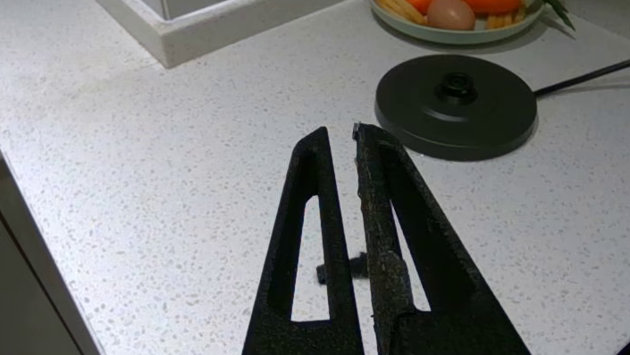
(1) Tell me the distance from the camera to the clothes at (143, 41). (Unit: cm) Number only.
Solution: can't see any clothes
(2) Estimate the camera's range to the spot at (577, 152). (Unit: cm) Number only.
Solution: 47.4
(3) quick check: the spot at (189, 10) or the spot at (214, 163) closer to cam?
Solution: spot at (214, 163)
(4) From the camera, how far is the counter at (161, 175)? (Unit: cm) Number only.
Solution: 47.0
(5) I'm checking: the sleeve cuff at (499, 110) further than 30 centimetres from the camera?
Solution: sleeve cuff not found
